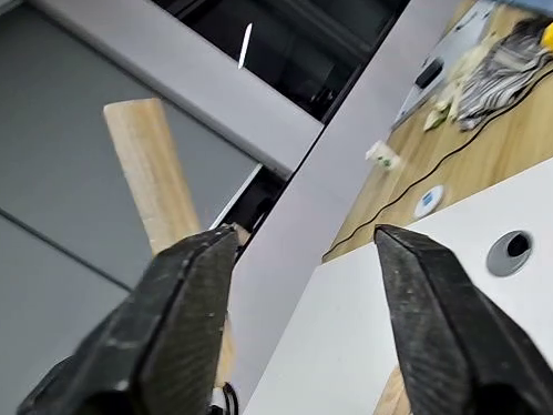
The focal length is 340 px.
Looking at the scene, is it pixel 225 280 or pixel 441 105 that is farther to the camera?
pixel 441 105

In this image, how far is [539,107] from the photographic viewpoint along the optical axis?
0.477 metres

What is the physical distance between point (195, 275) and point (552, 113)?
56.0 centimetres

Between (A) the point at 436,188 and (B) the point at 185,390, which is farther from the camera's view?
(A) the point at 436,188

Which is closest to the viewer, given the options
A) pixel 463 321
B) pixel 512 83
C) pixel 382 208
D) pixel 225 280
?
pixel 463 321

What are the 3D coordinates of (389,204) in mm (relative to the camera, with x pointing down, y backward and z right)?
(-7, -801, 275)

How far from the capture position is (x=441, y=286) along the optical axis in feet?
0.203

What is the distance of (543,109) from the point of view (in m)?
0.465

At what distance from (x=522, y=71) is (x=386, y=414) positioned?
58.5 centimetres

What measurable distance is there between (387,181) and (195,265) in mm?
930

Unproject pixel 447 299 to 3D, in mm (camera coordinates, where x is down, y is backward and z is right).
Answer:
(17, -59, 31)

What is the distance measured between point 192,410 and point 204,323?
1.7cm

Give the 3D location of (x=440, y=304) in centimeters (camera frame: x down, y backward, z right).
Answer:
(1.8, -5.9, 3.0)

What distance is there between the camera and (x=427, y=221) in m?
0.549

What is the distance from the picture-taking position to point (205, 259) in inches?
3.05

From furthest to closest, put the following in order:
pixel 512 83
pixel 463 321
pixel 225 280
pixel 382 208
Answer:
pixel 382 208, pixel 512 83, pixel 225 280, pixel 463 321

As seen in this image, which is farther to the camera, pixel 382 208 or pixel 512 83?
pixel 382 208

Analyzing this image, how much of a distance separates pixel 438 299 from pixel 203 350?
0.167 feet

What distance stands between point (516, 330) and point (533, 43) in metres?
0.719

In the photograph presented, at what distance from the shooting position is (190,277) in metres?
0.069

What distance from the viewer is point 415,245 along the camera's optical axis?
0.245ft

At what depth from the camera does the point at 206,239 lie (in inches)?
3.43

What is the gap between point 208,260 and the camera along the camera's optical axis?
0.080 meters
